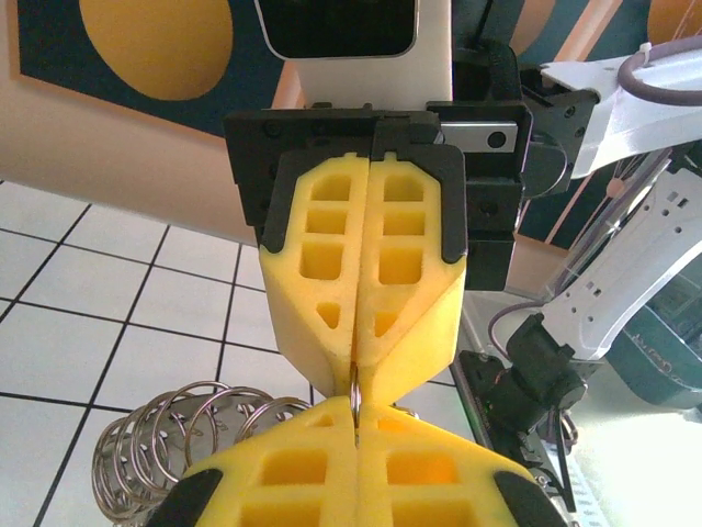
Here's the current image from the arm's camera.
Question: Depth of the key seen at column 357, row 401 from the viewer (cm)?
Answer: 9.1 cm

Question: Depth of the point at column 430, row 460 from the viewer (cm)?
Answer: 7.2 cm

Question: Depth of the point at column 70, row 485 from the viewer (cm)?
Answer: 31.4 cm

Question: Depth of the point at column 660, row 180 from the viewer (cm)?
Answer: 38.5 cm

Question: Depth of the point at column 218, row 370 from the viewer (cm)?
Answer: 44.3 cm

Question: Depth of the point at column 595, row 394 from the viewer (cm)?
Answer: 67.2 cm

